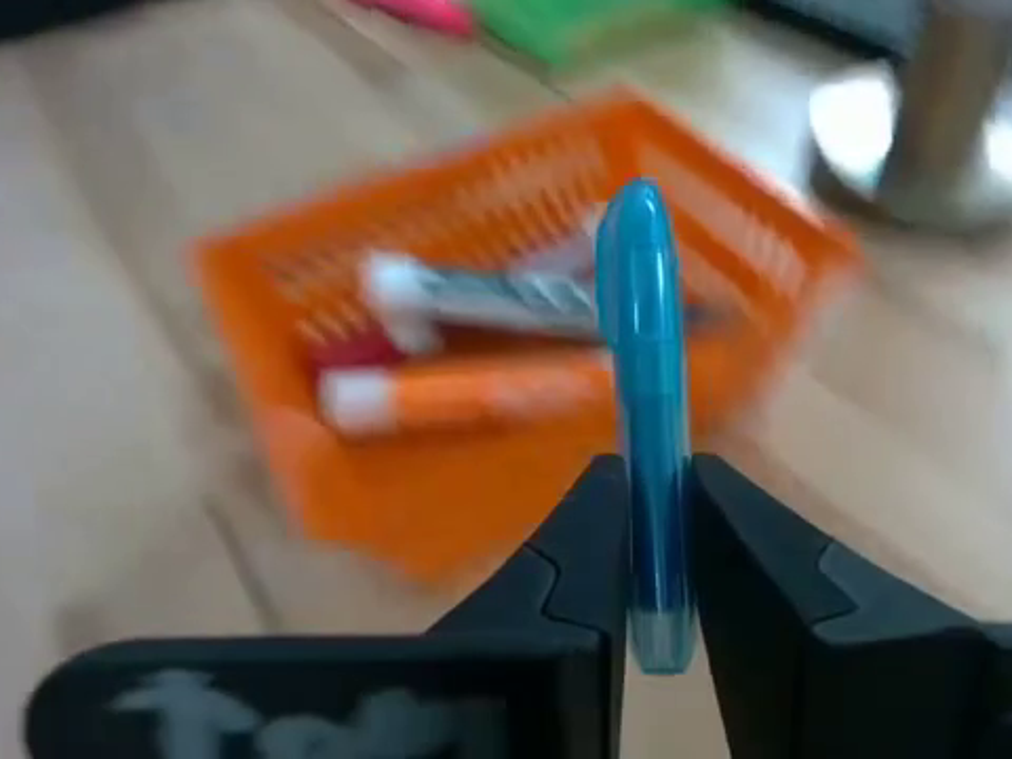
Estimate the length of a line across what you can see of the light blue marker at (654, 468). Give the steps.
Real size: about 8.5 cm
Opposite edges: (628, 185), (673, 672)
Size in the image = sqrt((673 - 628)^2 + (672 - 185)^2) = 489 px
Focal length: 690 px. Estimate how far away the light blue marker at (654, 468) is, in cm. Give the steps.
Distance from the camera = focal length * real size / size in the image = 690 * 8.5 / 489 = 12.0 cm
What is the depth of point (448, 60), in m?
0.382
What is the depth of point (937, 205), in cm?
25.9
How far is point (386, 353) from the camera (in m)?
0.221
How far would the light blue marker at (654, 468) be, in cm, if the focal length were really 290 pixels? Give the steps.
Distance from the camera = focal length * real size / size in the image = 290 * 8.5 / 489 = 5.0 cm
